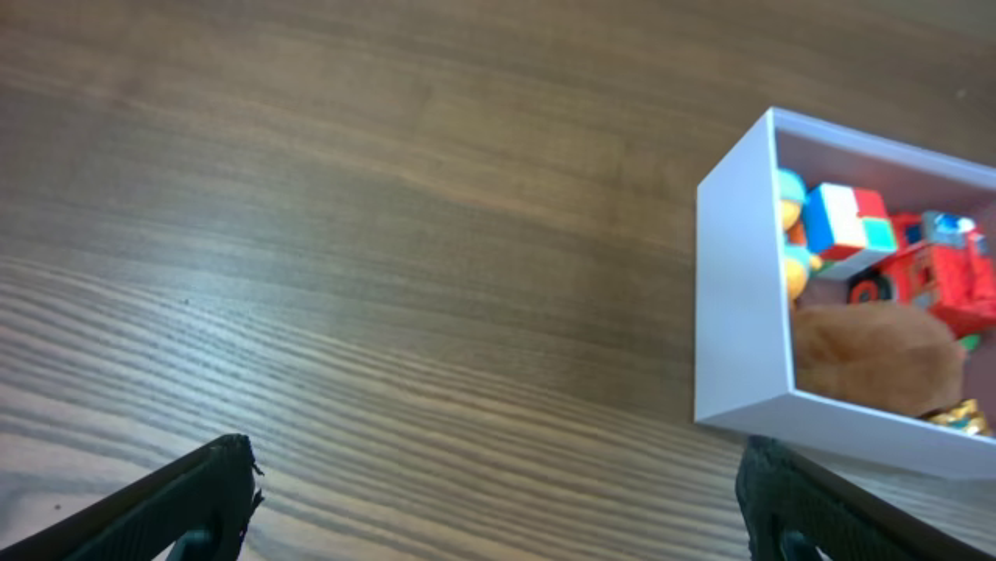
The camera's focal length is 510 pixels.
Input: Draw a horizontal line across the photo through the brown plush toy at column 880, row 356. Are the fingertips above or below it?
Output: below
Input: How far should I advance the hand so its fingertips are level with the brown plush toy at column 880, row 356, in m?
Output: around 0.169 metres
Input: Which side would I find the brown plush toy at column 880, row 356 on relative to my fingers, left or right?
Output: right
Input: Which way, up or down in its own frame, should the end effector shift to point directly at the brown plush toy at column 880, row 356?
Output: down
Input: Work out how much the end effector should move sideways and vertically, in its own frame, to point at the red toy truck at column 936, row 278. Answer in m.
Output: 0.285 metres to the right / 0.069 metres down
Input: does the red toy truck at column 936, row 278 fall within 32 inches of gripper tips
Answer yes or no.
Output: yes
